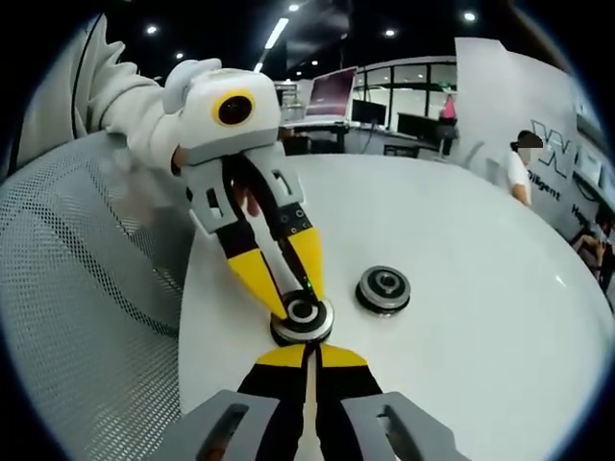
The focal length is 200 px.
the spot at pixel [425, 112] range from camera: 90.8 inches.
straight-line distance the spot at pixel [206, 91] to the spot at pixel [443, 384]: 9.5 inches.
the spot at pixel [206, 91] depth: 3.2 inches.
the spot at pixel [443, 384] depth: 3.6 inches.
more distant: the spot at pixel [268, 123] or the spot at pixel [368, 281]: The spot at pixel [368, 281].
greater camera distance (the spot at pixel [248, 321], the spot at pixel [480, 212]): The spot at pixel [480, 212].
